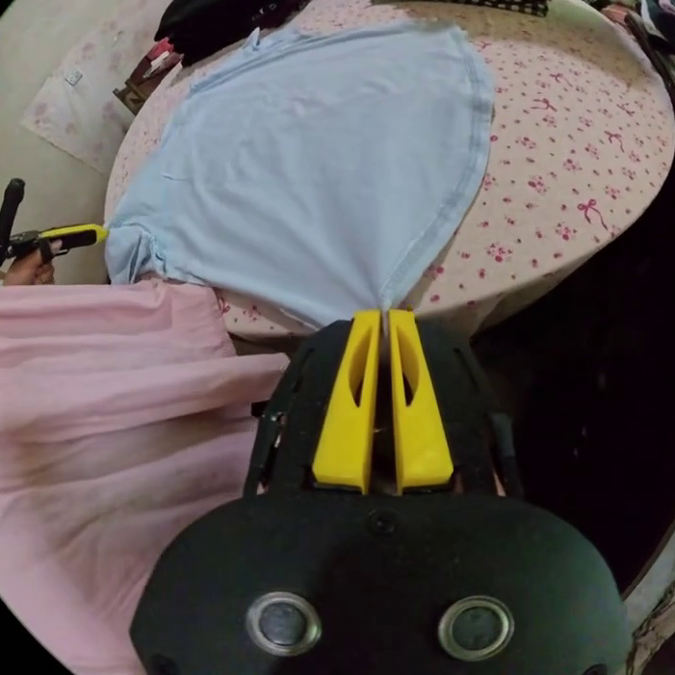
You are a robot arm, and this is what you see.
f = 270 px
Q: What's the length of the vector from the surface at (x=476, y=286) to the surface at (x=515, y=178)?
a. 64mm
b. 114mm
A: b
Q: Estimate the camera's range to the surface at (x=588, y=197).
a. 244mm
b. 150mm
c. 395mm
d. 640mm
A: b
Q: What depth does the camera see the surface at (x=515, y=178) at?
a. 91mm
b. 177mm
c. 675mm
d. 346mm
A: b
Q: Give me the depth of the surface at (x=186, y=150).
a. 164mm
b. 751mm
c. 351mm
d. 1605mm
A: c
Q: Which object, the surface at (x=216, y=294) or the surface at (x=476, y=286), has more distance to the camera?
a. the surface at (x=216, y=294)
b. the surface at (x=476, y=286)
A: a
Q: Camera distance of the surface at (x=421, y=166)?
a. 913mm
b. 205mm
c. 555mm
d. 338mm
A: b
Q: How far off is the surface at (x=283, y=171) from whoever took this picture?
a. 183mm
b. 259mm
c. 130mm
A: b
